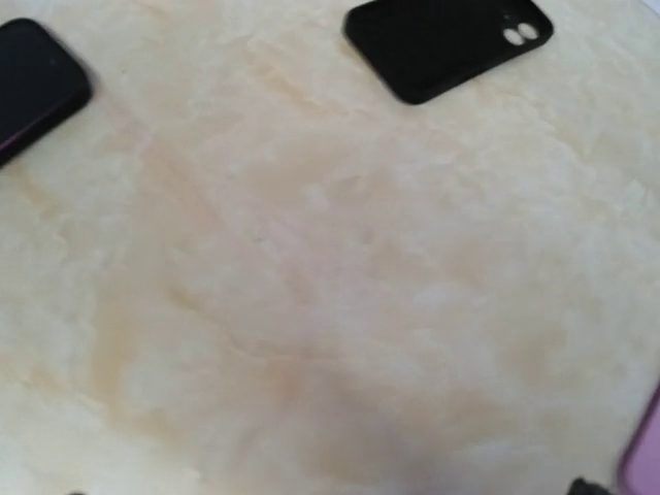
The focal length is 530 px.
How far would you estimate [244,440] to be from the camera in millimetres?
221

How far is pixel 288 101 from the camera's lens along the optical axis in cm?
28.7

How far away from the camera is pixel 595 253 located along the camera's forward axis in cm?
29.5

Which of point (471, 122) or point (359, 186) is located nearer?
point (359, 186)

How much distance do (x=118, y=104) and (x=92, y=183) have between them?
48mm

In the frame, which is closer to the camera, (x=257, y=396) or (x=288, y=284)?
(x=257, y=396)

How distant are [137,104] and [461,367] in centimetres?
21.7

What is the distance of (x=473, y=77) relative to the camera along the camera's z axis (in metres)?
0.323

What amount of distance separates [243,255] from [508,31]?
9.61 inches

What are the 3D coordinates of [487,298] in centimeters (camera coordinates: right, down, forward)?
(8.5, 2.7, 26.9)

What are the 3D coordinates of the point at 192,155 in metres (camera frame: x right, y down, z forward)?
(-0.068, -0.048, 0.264)

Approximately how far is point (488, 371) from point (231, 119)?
0.188 meters

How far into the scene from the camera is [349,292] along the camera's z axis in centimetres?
25.5

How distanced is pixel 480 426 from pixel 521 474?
0.109 ft

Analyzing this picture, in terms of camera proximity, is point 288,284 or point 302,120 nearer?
point 288,284

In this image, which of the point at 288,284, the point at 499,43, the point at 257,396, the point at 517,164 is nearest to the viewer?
the point at 257,396

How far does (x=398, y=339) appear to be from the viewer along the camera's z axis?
0.252 meters

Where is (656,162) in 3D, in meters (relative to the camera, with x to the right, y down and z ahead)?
(0.237, -0.061, 0.336)

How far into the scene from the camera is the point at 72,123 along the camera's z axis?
25.6 cm

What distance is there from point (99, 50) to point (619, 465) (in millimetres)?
369

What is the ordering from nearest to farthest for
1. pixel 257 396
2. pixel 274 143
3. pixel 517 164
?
1. pixel 257 396
2. pixel 274 143
3. pixel 517 164

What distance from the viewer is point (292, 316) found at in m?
0.245

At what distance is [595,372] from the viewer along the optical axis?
267mm
